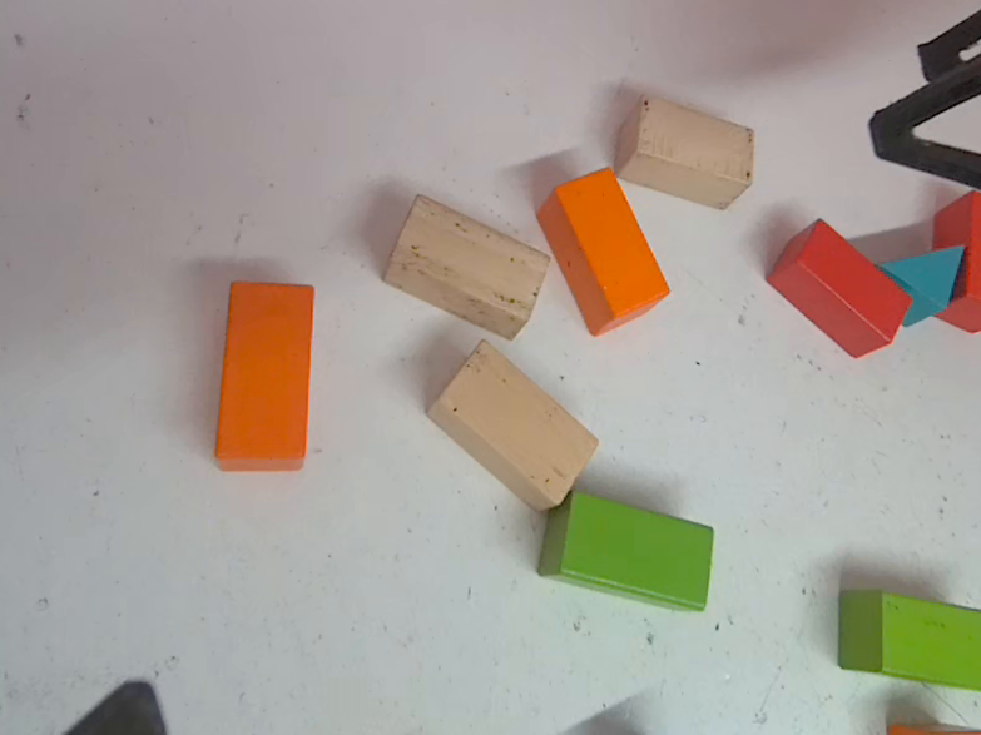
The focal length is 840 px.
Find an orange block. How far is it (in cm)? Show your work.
Position in the image: (271, 311)
Edges: (260, 470), (270, 283)
Apparent size = √((270 − 260)² + (470 − 283)²) = 187 px
Real size ≈ 6.2 cm
Depth = focal length × real size / apparent size = 840 × 6.2 / 187 = 27.9 cm
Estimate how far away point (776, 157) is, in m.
0.44
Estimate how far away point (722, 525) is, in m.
0.36
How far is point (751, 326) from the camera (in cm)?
39.8
